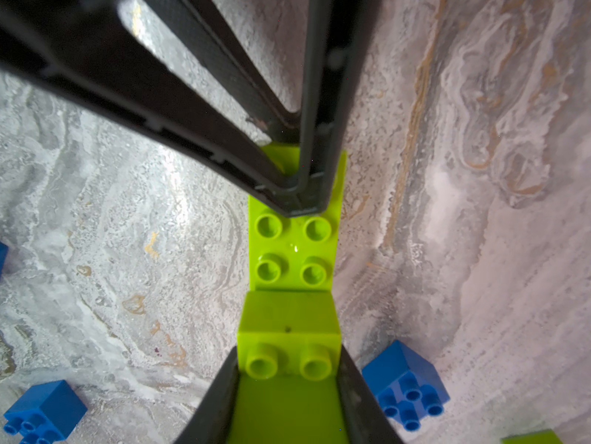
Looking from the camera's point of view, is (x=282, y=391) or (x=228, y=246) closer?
(x=282, y=391)

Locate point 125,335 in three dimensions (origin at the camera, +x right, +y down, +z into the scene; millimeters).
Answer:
(-112, 69, 159)

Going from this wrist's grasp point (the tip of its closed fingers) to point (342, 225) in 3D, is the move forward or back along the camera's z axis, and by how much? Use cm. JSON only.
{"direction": "forward", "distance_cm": 3.2}

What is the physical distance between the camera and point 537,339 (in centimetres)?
15.0

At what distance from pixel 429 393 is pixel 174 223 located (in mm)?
163

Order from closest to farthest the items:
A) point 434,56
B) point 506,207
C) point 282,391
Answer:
1. point 282,391
2. point 434,56
3. point 506,207

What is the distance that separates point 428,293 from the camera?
5.56 inches

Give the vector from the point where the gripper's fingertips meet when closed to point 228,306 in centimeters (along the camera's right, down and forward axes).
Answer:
(-3.6, -0.2, 5.2)

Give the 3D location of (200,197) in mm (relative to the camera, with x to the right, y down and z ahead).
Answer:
(-49, -12, 124)

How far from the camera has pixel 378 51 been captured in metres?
0.10

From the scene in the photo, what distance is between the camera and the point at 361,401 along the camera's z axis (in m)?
0.07

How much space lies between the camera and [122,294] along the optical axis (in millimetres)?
147

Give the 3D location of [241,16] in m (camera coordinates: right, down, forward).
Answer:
(-0.022, -0.076, 0.097)

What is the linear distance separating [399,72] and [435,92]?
17 millimetres

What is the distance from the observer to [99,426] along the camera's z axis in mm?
195

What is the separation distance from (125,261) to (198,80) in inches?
4.03

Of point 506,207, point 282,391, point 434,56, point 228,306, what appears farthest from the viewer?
point 228,306

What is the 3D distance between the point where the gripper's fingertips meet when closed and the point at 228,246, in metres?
0.06

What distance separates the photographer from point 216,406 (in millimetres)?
68

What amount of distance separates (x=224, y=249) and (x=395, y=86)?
109 mm

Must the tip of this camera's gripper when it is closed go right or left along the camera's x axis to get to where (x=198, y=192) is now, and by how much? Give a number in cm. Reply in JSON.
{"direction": "left", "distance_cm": 4.5}

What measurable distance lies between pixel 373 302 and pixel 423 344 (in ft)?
0.14

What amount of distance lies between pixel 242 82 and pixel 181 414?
217 mm

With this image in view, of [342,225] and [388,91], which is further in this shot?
[342,225]

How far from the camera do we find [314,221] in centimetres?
8.6

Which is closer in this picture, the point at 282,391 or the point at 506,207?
the point at 282,391

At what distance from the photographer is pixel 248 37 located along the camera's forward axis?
100 millimetres
